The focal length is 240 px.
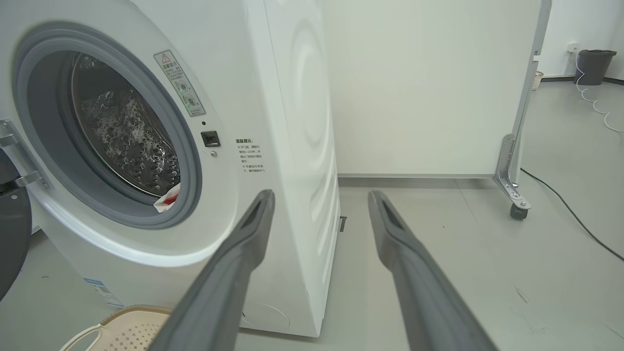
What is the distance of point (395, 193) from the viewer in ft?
3.02

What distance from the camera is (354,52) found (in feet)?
2.35

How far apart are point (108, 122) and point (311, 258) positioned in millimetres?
490

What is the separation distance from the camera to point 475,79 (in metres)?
0.69

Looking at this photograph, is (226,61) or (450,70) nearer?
(226,61)

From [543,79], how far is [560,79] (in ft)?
0.59

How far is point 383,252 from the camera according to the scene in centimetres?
8.3

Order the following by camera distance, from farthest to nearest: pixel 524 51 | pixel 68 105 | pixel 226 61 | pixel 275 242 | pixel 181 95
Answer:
1. pixel 524 51
2. pixel 68 105
3. pixel 275 242
4. pixel 181 95
5. pixel 226 61

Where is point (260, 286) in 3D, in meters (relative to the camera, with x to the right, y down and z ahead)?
(-0.089, 0.192, 0.411)

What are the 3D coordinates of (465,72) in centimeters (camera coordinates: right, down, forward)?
(44.7, -30.2, 68.5)

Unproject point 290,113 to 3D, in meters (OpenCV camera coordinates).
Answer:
(-0.029, -0.082, 0.317)

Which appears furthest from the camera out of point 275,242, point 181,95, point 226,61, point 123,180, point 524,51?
point 524,51

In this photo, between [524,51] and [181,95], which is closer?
[181,95]

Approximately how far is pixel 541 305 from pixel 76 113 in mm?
1011

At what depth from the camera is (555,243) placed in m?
0.63

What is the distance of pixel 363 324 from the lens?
1.673 feet

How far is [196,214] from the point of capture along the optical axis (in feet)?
1.24

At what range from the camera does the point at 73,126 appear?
1.343ft

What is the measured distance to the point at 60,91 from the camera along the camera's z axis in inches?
14.61

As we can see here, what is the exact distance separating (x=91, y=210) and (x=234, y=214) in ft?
1.01

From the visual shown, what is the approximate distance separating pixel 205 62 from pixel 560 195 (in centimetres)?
114.1

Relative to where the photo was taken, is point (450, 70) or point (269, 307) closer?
point (269, 307)

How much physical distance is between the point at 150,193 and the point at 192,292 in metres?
0.52
